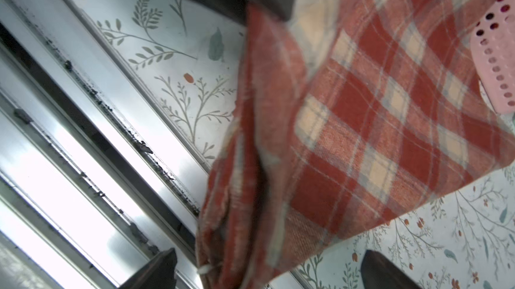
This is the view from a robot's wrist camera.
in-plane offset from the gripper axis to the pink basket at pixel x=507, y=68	Right 13.9 inches / up 2.2 inches
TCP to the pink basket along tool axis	10.3 inches
